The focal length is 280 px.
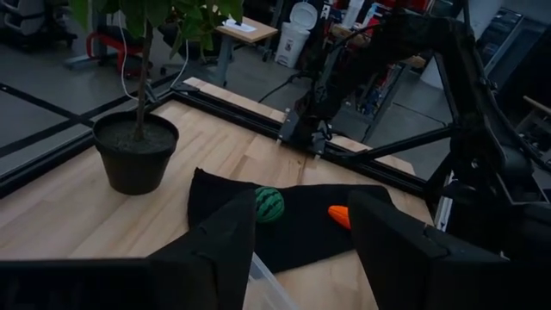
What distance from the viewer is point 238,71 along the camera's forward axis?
3711 mm

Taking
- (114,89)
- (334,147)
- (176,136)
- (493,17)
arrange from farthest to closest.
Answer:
(493,17), (114,89), (334,147), (176,136)

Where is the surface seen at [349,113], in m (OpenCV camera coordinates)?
(0.699, -0.436, 2.720)

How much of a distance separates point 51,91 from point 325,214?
2.569 metres

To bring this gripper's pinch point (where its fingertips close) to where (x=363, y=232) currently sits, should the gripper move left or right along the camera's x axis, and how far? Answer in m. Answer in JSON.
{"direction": "right", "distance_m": 0.018}

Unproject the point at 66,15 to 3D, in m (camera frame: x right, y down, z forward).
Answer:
(-2.129, -1.442, 2.784)

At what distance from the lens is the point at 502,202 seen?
0.294 m

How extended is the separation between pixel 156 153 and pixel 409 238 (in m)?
0.391

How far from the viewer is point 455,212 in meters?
0.331

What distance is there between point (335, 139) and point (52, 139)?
186.1 cm

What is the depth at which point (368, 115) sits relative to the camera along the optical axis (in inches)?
114.28

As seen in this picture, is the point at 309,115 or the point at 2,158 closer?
the point at 309,115

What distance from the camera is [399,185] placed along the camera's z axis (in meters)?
0.726

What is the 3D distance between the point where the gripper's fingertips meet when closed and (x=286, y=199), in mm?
435

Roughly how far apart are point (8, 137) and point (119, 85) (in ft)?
3.551

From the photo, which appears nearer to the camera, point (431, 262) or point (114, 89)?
point (431, 262)

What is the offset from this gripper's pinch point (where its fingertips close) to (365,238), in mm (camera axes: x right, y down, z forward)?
(18, 7, -20)

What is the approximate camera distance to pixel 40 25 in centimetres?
256.8

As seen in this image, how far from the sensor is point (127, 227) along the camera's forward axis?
396 mm

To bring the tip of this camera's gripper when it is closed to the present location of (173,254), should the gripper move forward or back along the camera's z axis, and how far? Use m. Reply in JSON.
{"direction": "back", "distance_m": 0.049}

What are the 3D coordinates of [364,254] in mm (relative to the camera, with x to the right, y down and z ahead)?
(28, 31, 90)

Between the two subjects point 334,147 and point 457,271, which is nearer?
point 457,271

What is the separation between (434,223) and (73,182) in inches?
28.69

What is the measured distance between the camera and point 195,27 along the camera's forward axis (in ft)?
1.014

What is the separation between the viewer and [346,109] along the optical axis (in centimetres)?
272.3

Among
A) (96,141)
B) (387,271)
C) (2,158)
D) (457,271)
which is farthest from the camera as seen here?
(2,158)

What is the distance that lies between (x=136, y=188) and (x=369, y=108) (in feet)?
10.026
